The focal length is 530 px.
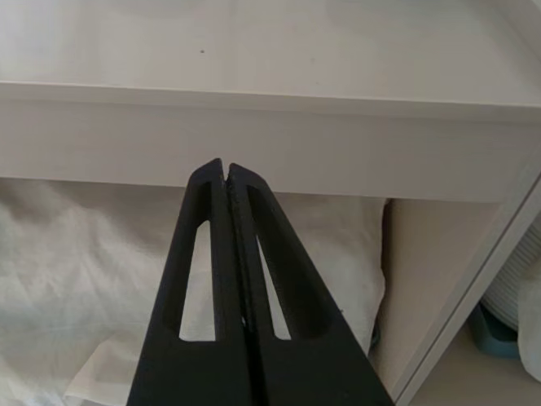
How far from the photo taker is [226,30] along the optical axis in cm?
45.3

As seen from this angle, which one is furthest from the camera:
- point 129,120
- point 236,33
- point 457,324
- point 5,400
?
point 5,400

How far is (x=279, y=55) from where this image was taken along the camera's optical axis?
1.412 ft

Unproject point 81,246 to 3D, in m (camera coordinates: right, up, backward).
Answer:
(-0.243, -0.056, -0.657)

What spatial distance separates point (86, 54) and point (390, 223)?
19.24 inches

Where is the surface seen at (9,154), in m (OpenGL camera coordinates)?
(-0.219, 0.041, -0.419)

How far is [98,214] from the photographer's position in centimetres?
65.5

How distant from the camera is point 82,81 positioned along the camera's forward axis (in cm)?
37.8

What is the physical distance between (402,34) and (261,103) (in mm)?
156

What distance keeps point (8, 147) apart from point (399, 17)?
35.8 cm

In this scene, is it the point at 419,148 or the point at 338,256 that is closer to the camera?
the point at 419,148

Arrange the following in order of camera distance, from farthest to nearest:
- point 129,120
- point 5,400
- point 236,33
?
point 5,400, point 236,33, point 129,120

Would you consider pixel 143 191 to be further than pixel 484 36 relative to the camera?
Yes

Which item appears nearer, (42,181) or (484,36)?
(484,36)

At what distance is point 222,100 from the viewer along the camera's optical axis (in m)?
0.390

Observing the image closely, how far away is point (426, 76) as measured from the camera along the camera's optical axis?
42.6 cm

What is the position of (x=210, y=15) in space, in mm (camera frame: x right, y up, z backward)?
(-54, 167, -472)

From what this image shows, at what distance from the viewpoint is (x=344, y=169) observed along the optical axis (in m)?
0.448

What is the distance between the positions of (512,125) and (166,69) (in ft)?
0.847

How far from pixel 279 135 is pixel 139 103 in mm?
109

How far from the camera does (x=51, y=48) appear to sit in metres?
0.409

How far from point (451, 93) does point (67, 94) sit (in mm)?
282

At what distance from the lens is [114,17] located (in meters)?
0.455
